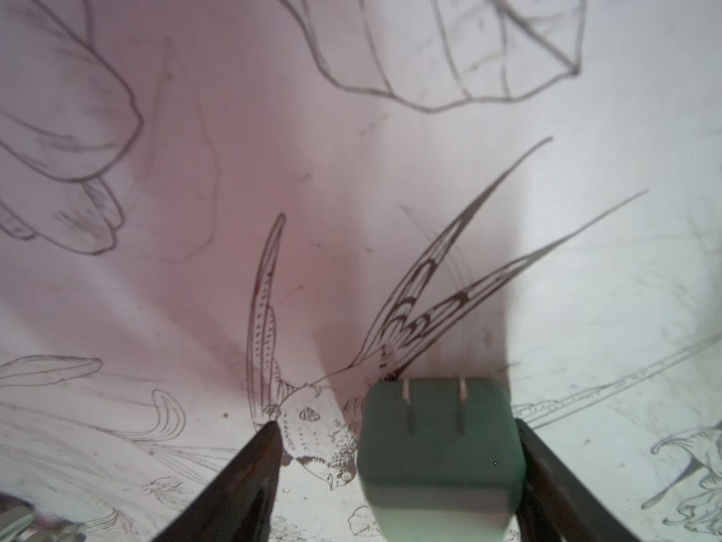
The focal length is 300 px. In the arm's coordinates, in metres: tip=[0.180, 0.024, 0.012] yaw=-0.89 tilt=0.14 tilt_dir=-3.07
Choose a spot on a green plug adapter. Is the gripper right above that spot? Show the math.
Green plug adapter: at (441, 452)
Where the gripper would land: (394, 439)
Offset right in the picture ≈ 0.013 m
Offset up in the picture ≈ 0.015 m (measured in the arm's xy plane; from this camera angle, the point appears below the landing spot)
Picture right, in the arm's axes = (cos(yaw), sin(yaw)) = (cos(-0.89), sin(-0.89)) = (0.629, -0.777)
Picture up, in the arm's axes = (-sin(yaw), cos(yaw)) = (0.777, 0.629)
Move = offset right × picture right + offset up × picture up = 0.013 × (0.629, -0.777) + 0.015 × (0.777, 0.629) = (0.020, -0.001) m
Goal = tip + move = (0.180, 0.024) + (0.020, -0.001) = (0.200, 0.023) m
Length of the move = √(0.020² + (-0.001)²) = 0.02002 m
Lined up (within 0.02 m)? 0.02002 ≥ 0.02, so no
